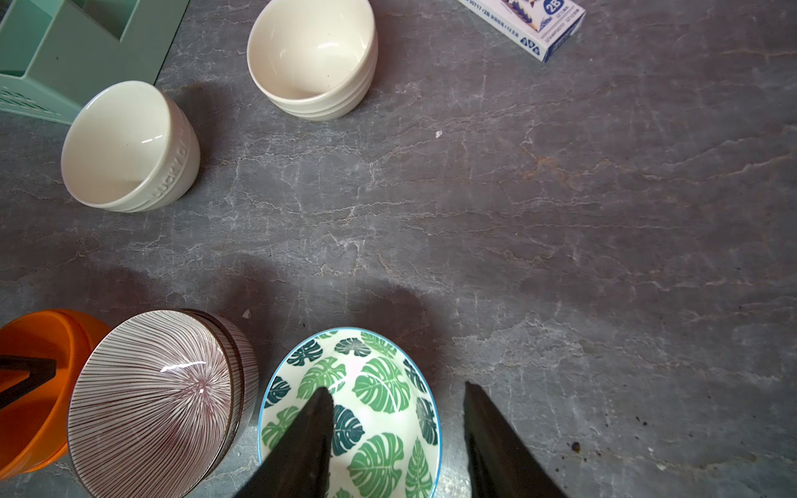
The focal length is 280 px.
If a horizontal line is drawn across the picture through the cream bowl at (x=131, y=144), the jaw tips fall below it.
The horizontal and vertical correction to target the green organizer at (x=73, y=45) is 309 millimetres to the left and 127 millimetres up.
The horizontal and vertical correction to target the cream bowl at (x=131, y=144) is 278 millimetres to the left and 45 millimetres up.
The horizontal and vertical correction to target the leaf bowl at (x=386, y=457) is 6 millimetres to the left and 136 millimetres down.
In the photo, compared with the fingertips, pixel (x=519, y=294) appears higher.
